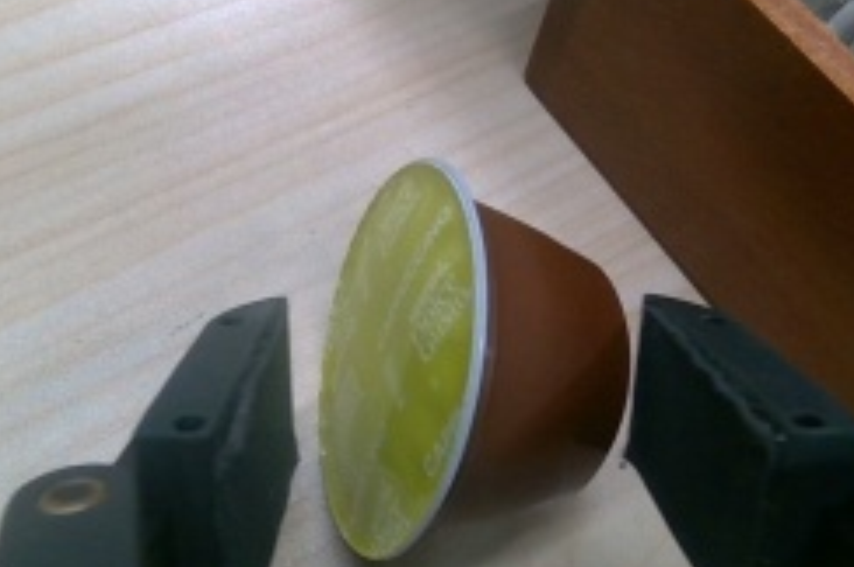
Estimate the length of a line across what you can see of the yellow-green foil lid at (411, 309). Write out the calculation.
Real size ≈ 4.4 cm
Opposite edges: (375, 559), (432, 164)
Size in the image = √((432 - 375)² + (559 - 164)²) = 399 px
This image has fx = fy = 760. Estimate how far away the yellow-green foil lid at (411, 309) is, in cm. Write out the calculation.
Distance from the camera = focal length × real size / size in the image = 760 × 4.4 / 399 = 8.4 cm
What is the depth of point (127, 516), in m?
0.062
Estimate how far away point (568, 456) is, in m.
0.081
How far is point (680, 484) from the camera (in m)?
0.085
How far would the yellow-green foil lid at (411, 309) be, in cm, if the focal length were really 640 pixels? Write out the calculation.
Distance from the camera = focal length × real size / size in the image = 640 × 4.4 / 399 = 7.1 cm
